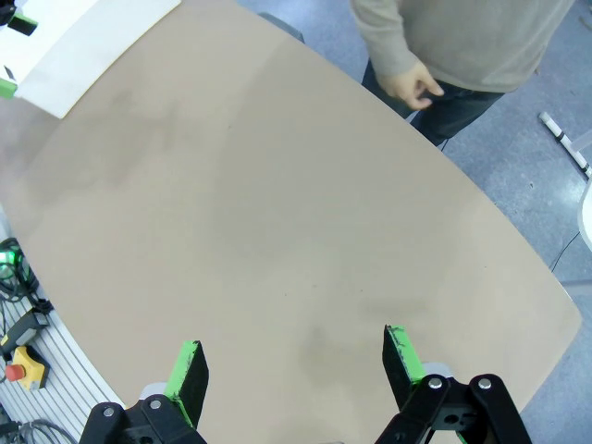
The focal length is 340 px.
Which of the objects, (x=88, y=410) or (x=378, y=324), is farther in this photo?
(x=88, y=410)

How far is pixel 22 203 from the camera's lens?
0.489m

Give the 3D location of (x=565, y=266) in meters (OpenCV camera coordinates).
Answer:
(1.269, 0.159, 1.212)

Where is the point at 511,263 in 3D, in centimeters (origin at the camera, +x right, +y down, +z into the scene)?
(31.1, 4.3, 41.3)

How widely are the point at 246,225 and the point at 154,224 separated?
0.139 meters

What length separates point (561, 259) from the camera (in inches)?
48.03

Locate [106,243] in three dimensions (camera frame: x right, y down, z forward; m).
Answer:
(-0.288, 0.016, 0.460)

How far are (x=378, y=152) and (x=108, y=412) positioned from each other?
1.437ft

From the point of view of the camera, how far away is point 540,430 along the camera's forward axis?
3.588ft

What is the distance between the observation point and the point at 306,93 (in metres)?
0.468

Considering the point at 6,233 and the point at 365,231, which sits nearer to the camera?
the point at 365,231

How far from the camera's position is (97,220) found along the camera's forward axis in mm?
467

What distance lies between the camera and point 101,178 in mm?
477

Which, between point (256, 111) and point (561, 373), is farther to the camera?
point (561, 373)

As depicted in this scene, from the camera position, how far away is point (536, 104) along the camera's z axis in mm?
1330

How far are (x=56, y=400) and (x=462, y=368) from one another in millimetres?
825

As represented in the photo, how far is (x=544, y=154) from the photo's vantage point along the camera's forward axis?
129.4cm

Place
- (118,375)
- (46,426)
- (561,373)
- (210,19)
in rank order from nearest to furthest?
(118,375), (210,19), (46,426), (561,373)

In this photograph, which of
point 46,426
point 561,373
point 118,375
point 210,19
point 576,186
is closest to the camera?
point 118,375

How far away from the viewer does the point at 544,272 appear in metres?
0.406

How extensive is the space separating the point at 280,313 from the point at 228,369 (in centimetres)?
10.7

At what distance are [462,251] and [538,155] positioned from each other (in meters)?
1.349

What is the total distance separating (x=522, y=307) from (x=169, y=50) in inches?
27.71
